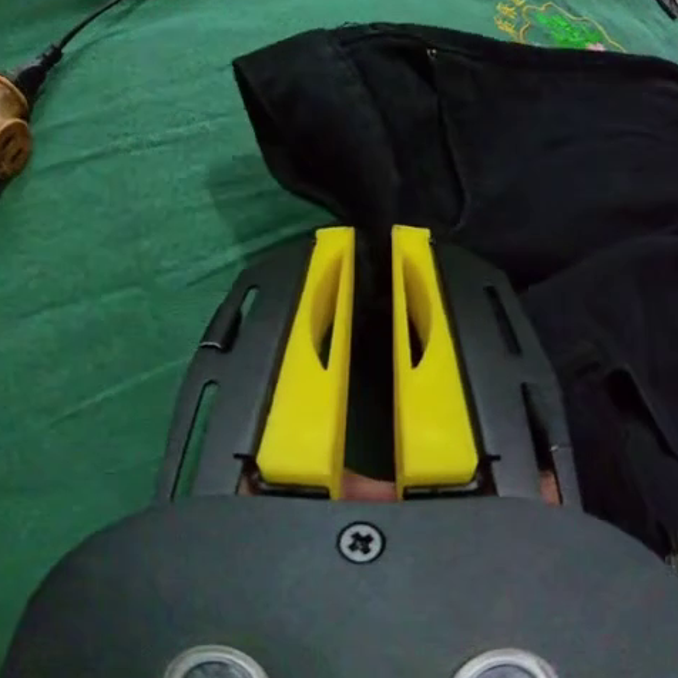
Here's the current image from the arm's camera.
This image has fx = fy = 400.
<question>depth from camera for the spot at (138, 274)</question>
<answer>7.2 inches</answer>
<question>the depth at the spot at (614, 43)?</question>
<answer>13.1 inches</answer>
<question>Is the camera closer to the spot at (420, 437) than to the spot at (211, 161)? Reply YES or NO.</question>
<answer>YES</answer>
<question>I'm trying to figure out if the spot at (124, 230) or the spot at (316, 486) is closer to the camera. Which?</question>
<answer>the spot at (316, 486)</answer>
<question>I need to know if the spot at (185, 343) is closer than 5 inches to the camera. Reply YES or NO.</question>
<answer>NO</answer>
<question>how far apart the spot at (138, 274) and the spot at (124, 230)</question>
<answer>1.0 inches</answer>
